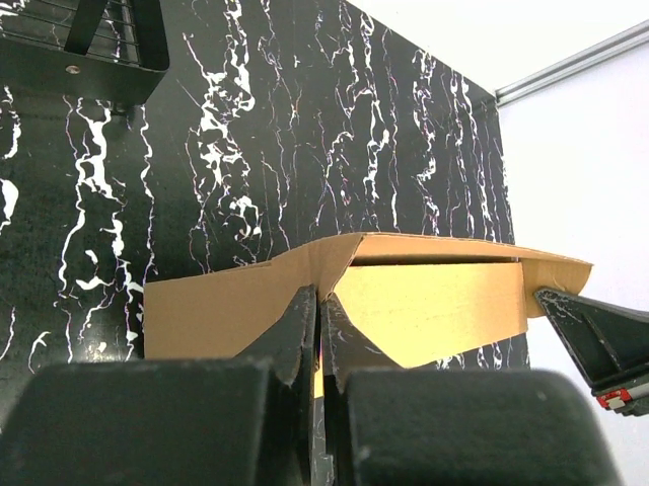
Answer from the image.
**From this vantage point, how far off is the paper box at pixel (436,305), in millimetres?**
237 mm.

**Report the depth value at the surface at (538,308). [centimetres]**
33.2 cm.

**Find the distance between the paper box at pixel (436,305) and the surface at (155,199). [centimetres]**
24.2 cm.

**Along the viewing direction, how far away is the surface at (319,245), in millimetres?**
147 mm.

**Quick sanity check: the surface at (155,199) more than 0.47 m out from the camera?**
No.

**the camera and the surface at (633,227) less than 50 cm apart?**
No.

